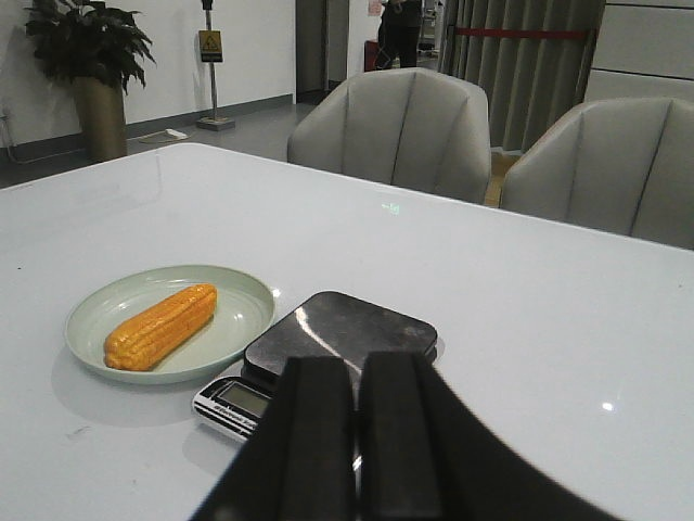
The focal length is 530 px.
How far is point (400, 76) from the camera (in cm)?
126.0
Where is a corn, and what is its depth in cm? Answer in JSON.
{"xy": [143, 341], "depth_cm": 46.5}
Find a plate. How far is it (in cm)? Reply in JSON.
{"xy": [244, 312], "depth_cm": 56.7}
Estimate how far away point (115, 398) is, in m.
0.457
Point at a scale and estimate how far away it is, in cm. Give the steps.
Location: (333, 325)
Edges: (193, 407), (403, 314)
Apparent size = sqrt((403 - 193)^2 + (407 - 314)^2) = 230 px
True size: about 20.8 cm
Depth = focal length * true size / apparent size = 530 * 20.8 / 230 = 47.9 cm
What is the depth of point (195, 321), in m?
0.519
